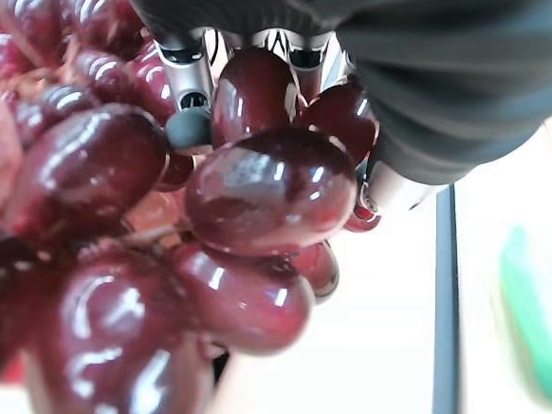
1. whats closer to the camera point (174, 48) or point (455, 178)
That would be point (455, 178).
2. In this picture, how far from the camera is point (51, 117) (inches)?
Roughly 3.6 inches from the viewpoint.
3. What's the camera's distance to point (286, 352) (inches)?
Its depth is about 5.0 inches.
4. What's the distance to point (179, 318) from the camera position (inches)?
It's roughly 2.8 inches from the lens.
